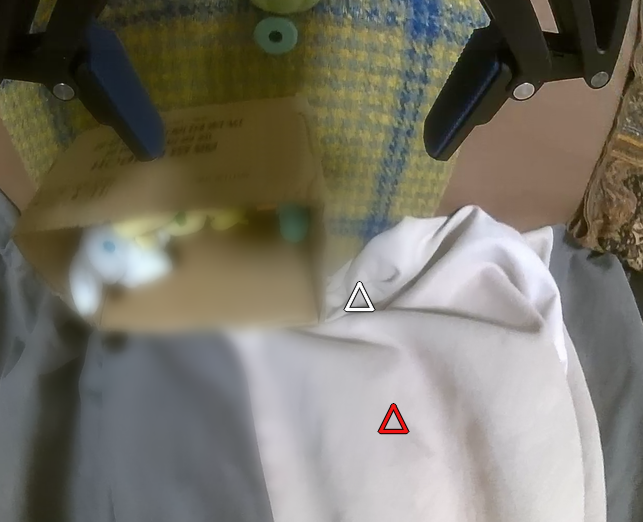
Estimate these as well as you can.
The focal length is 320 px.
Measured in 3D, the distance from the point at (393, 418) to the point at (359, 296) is 181 millimeters.
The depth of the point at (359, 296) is 444 millimeters.
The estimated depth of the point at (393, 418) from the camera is 313 millimeters.
